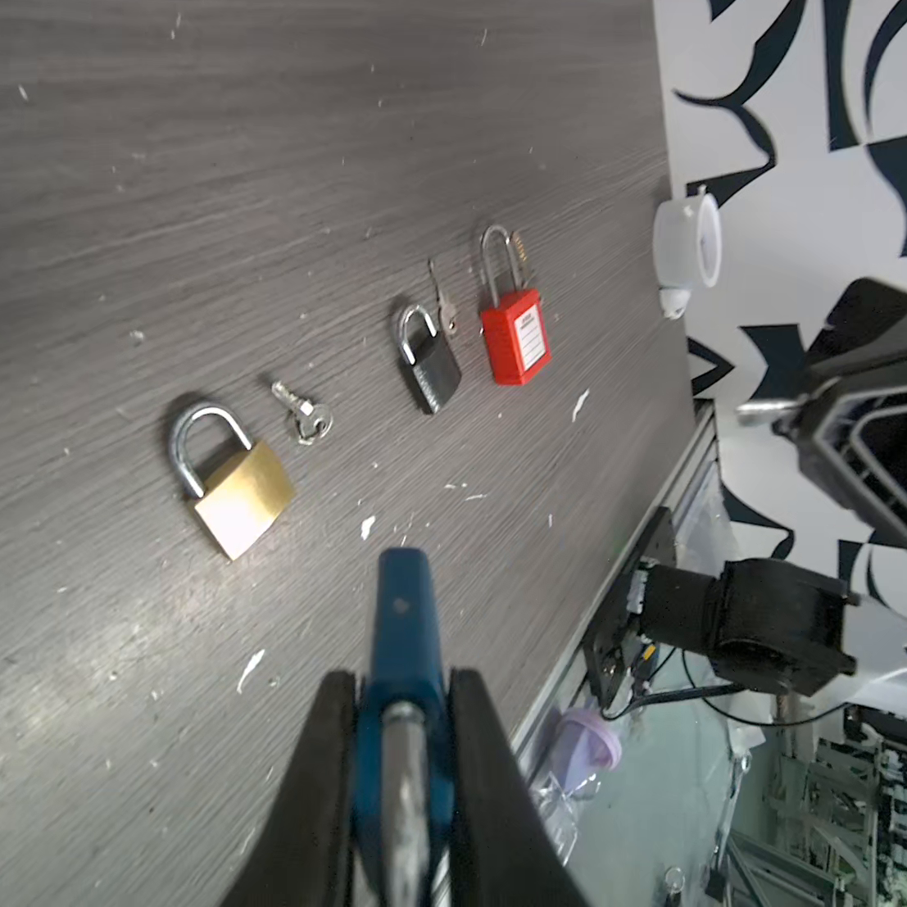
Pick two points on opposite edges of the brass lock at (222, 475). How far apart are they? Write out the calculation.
True size ≈ 3.1 cm
Endpoints: (193, 497), (265, 445)
Apparent size = √((265 − 193)² + (497 − 445)²) = 89 px
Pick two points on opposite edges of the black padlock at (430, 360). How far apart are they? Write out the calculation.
True size ≈ 5.0 cm
Endpoints: (407, 307), (448, 402)
Apparent size = √((448 − 407)² + (402 − 307)²) = 103 px
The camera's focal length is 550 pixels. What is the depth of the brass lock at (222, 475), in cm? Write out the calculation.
Depth = focal length × true size ÷ apparent size = 550 × 3.1 ÷ 89 = 19.2 cm
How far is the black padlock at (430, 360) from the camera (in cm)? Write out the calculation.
Depth = focal length × true size ÷ apparent size = 550 × 5.0 ÷ 103 = 26.7 cm
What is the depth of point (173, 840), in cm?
19.4
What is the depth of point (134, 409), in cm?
18.2
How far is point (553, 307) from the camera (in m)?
0.395
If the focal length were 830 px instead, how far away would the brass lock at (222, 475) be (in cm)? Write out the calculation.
Depth = focal length × true size ÷ apparent size = 830 × 3.1 ÷ 89 = 28.9 cm
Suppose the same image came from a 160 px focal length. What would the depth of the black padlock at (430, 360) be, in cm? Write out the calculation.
Depth = focal length × true size ÷ apparent size = 160 × 5.0 ÷ 103 = 7.8 cm
